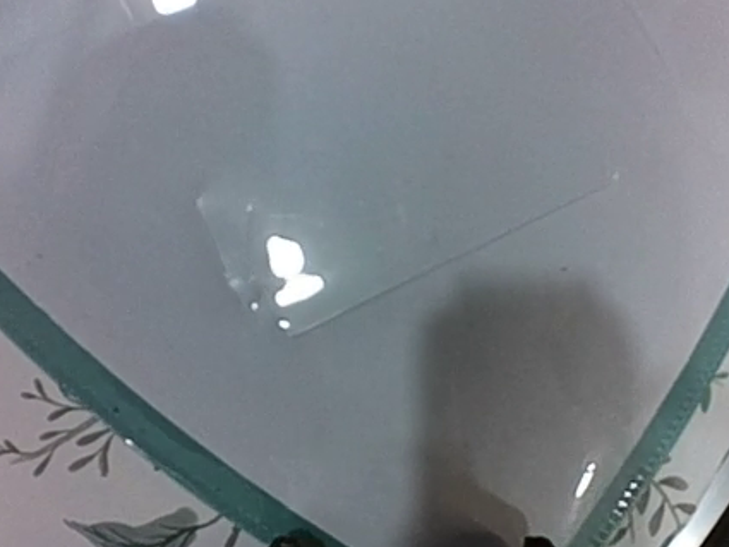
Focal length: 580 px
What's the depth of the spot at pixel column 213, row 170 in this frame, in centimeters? 10.3 cm
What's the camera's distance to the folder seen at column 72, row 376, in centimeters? 10.2 cm
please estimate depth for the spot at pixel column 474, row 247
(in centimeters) 10.0 cm
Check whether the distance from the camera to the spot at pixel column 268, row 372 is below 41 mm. nope
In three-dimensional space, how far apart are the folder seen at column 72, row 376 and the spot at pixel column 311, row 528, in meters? 0.053 m
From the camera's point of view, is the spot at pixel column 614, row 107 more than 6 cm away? yep
